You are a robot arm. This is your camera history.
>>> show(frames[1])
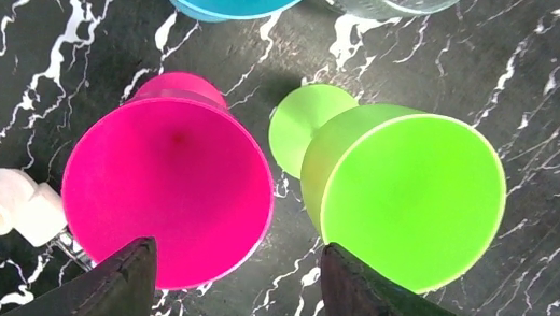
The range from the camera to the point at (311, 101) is 35.1 cm.
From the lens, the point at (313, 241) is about 38.4 cm away.
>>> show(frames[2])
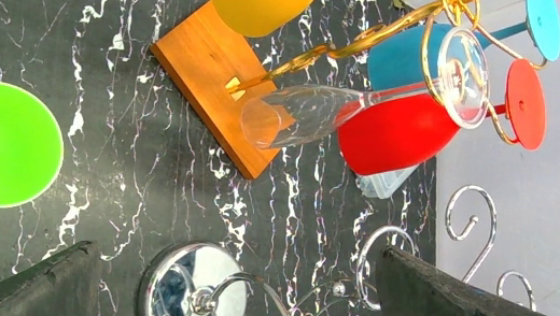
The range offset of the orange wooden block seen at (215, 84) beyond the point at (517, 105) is 20.0 cm.
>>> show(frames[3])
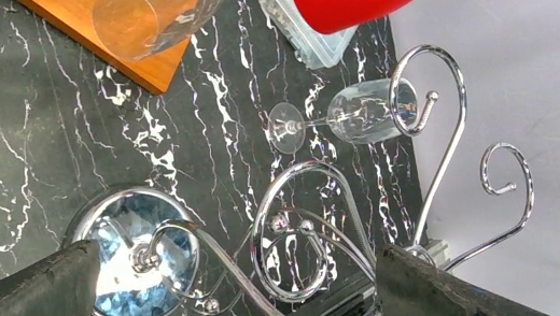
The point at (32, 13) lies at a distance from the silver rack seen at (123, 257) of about 24.5 cm.
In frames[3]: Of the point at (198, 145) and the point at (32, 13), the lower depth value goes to the point at (32, 13).
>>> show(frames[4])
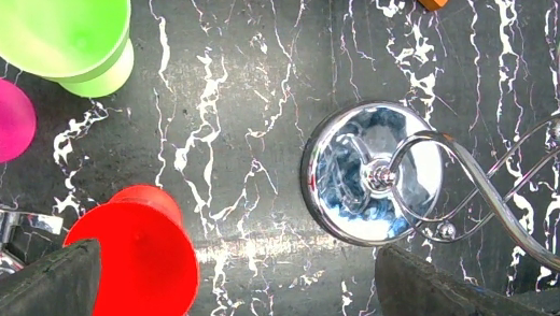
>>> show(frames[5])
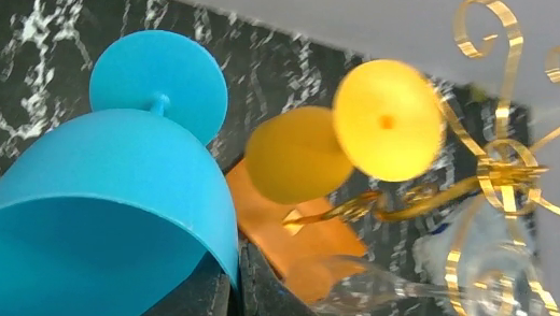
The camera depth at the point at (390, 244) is 69.8 cm.
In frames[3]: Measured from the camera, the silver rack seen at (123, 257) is 43.9 cm away.
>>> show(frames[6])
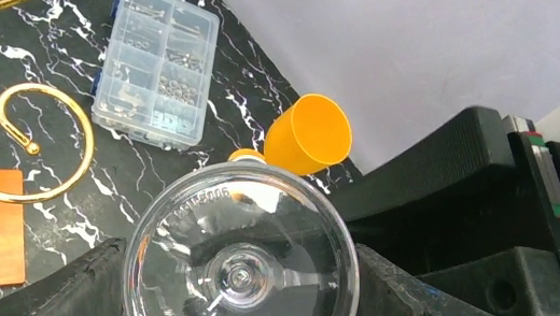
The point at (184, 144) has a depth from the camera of 58.3 cm.
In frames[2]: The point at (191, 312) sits 53.1 cm from the camera.
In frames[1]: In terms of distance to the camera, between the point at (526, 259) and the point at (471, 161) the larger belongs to the point at (526, 259).
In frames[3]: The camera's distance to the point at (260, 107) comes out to 60.9 cm.
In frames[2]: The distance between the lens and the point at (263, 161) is 63.1 cm.
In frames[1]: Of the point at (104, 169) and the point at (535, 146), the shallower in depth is the point at (104, 169).
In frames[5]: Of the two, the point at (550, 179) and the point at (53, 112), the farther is the point at (550, 179).
